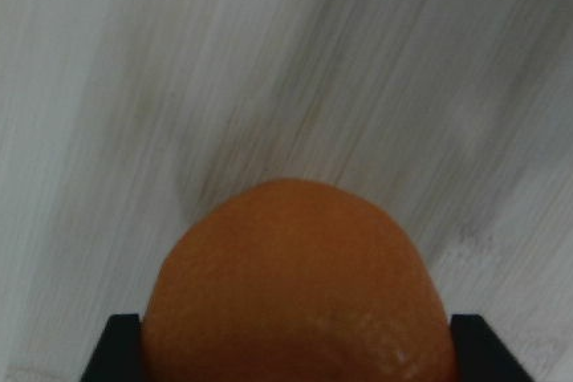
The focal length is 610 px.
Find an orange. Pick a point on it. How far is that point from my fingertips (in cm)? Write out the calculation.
Where the fingertips would meet: at (291, 341), depth ≈ 16.0 cm
Orange: at (295, 320), depth ≈ 11.8 cm
Ahead = object depth − fingertip depth = 11.8 − 16.0 = -4.2 cm
Right of the fingertips ≈ -0.3 cm
Down from the fingertips ≈ -1.9 cm
Straight-line distance = √(ahead² + right² + down²) = √((-4.2)² + (-0.3)² + (-1.9)²) = 4.6 cm
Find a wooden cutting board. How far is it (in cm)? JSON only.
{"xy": [153, 8], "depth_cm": 15.1}
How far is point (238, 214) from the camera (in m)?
0.147
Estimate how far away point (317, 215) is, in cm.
13.7
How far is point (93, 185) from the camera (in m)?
0.169
